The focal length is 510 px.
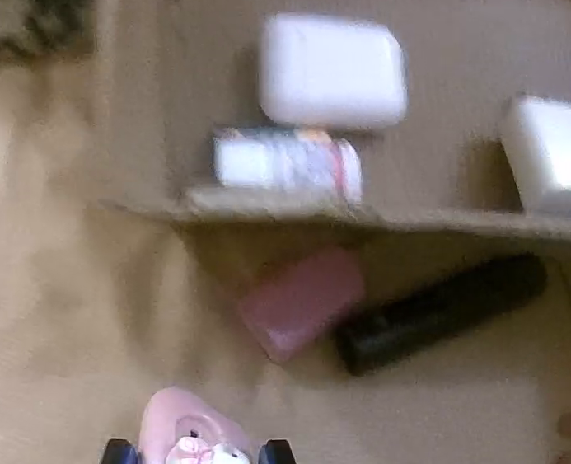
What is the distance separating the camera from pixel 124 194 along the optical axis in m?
0.089

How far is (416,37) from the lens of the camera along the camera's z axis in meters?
0.199

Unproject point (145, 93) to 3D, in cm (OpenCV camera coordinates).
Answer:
(-3.4, -3.6, 12.2)

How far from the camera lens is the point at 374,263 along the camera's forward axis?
0.178m

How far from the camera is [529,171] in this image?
0.571 feet

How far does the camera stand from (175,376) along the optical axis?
155 mm

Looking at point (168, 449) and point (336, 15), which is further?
point (336, 15)

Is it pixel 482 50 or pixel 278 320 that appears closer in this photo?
pixel 278 320

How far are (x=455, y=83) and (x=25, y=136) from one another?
0.584 ft

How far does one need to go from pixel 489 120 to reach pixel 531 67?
38mm

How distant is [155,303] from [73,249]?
0.037 metres

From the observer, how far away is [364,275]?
0.575 ft

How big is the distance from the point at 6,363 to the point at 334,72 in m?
0.155

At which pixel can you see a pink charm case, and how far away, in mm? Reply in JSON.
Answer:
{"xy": [169, 427], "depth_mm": 108}

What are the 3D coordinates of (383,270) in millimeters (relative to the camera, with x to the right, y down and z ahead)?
(35, 13, 177)

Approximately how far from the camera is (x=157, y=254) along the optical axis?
171 millimetres

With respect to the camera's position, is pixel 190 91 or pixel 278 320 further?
pixel 190 91

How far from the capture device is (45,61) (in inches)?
8.02

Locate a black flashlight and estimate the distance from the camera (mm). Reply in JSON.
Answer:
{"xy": [442, 312], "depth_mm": 166}
